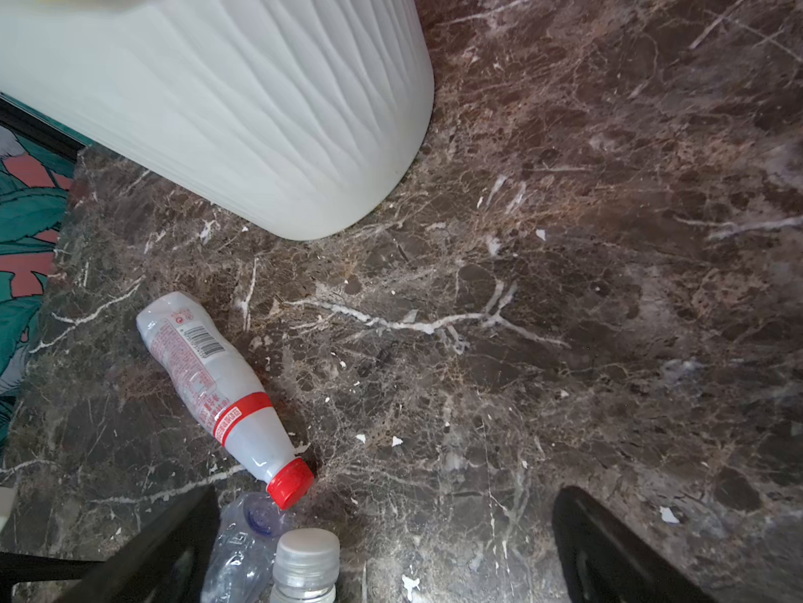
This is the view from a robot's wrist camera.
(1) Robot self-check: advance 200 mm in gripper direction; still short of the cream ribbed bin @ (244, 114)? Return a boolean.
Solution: False
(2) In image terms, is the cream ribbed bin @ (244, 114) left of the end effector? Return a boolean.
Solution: True
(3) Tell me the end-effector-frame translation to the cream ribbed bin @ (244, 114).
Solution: 75 mm to the left, 94 mm up, 139 mm forward
